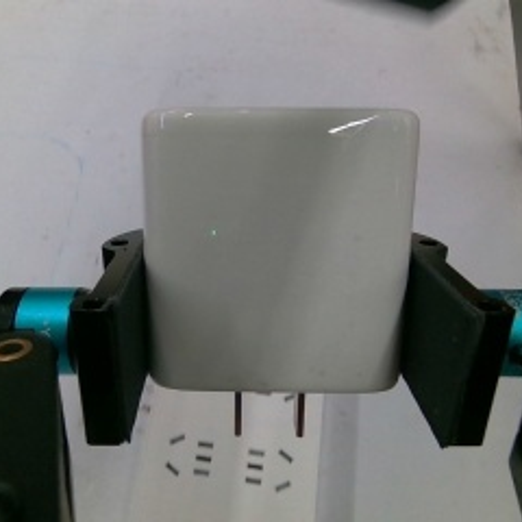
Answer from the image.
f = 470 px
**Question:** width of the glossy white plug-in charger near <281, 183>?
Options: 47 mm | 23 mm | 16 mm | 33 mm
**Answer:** 47 mm

